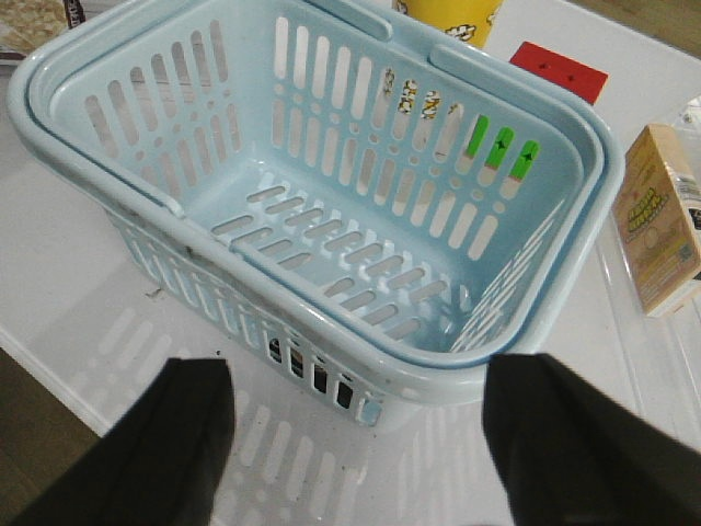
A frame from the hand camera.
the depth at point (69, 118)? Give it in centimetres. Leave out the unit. 32.1
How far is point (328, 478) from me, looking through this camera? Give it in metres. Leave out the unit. 0.374
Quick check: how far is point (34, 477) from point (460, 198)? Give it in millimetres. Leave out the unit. 1062
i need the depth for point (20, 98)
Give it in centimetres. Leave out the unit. 28.9
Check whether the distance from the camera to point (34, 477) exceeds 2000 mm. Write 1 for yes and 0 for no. 0
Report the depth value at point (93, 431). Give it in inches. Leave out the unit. 14.9
